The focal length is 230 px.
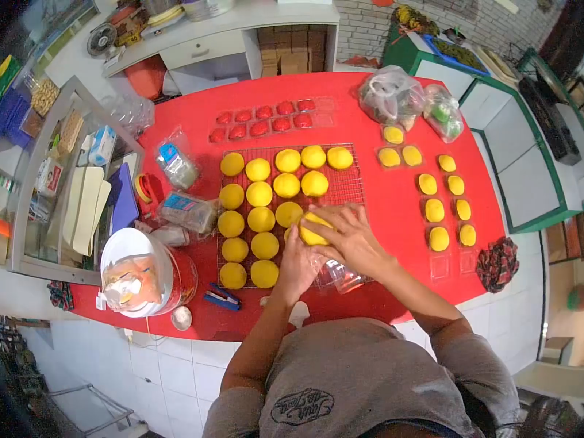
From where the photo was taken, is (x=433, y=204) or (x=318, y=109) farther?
(x=318, y=109)

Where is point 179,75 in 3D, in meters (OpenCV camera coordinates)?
(-0.823, -1.013, 1.217)

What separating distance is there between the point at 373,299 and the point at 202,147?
67.0 centimetres

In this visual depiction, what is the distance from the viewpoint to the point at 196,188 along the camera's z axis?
2.041 feet

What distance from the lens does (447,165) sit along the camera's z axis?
0.588 metres

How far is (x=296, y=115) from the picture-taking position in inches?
26.79

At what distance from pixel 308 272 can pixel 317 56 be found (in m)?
1.667

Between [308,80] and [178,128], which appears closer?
[178,128]

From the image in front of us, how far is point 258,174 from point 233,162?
8.9cm

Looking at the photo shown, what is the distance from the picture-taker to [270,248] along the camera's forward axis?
55.4 cm

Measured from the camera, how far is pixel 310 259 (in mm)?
419

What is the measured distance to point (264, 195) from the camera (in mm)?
584

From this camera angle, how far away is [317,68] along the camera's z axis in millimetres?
1508

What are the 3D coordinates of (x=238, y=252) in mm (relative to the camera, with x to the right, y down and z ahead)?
(-132, 84, 543)

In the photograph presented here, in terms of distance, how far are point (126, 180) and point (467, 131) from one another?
51.97 inches

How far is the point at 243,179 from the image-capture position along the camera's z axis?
0.627 m

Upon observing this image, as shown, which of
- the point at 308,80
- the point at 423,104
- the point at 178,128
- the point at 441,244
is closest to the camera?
the point at 441,244

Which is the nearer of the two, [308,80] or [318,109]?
[318,109]

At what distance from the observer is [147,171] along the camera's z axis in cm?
65.8

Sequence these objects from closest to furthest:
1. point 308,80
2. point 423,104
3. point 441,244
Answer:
point 441,244
point 423,104
point 308,80

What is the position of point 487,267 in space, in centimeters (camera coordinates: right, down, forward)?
(61.7, 16.0, 49.8)

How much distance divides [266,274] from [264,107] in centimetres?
54.0

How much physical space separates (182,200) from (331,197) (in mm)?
402
